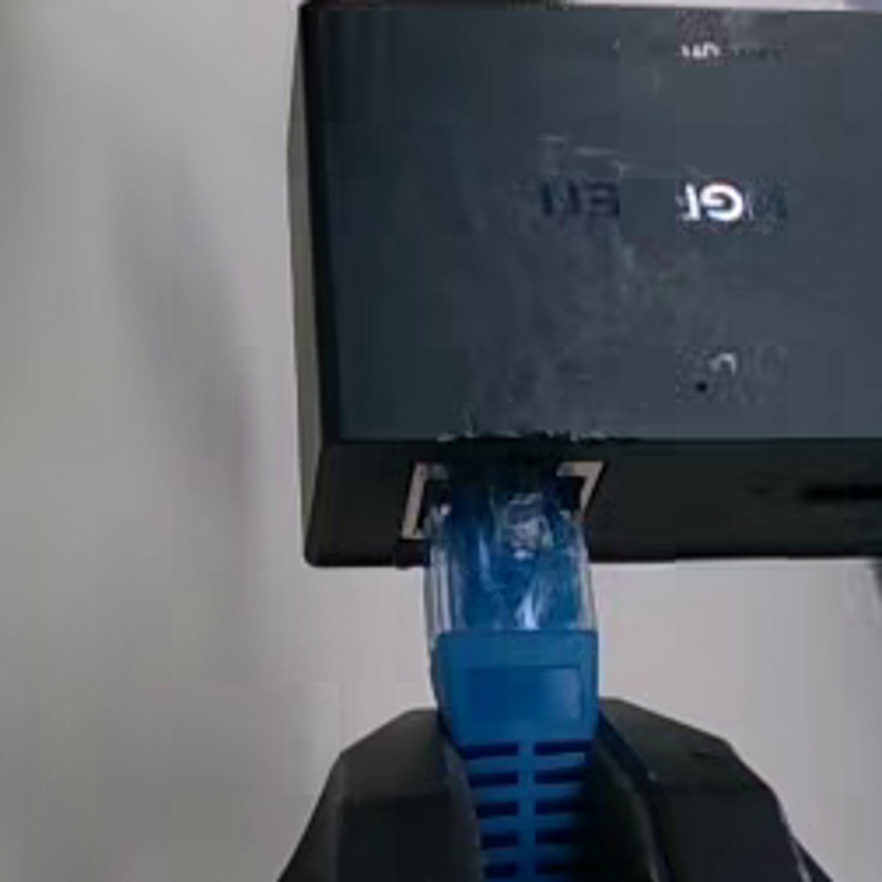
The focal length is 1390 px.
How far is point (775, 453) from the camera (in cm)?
9.4
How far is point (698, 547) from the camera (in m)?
0.11
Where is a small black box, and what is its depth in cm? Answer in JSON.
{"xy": [656, 250], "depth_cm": 10.0}
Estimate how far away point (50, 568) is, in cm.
18.3
